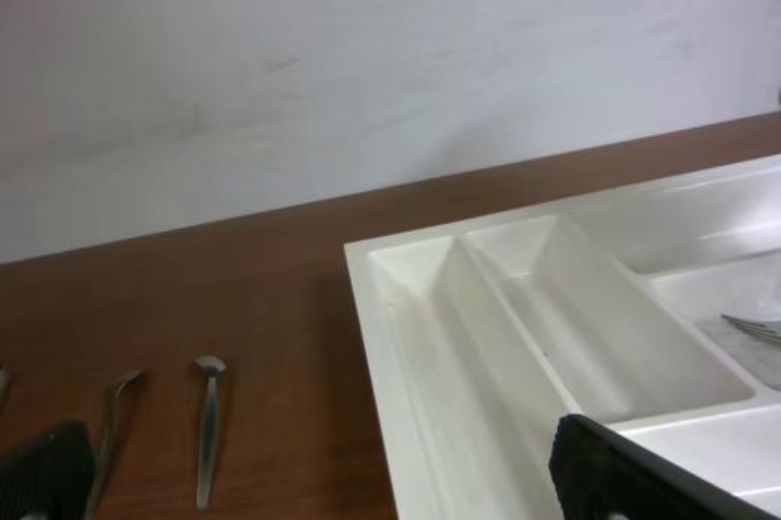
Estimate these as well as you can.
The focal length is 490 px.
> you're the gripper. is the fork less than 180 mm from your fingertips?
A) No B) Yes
A)
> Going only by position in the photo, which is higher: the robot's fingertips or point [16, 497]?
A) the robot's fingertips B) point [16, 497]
A)
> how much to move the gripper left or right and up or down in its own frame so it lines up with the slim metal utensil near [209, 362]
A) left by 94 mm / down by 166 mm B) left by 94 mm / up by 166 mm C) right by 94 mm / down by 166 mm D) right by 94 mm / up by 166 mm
A)
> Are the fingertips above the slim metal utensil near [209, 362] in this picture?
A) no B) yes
A)
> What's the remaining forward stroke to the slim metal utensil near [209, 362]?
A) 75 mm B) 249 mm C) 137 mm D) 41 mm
B)
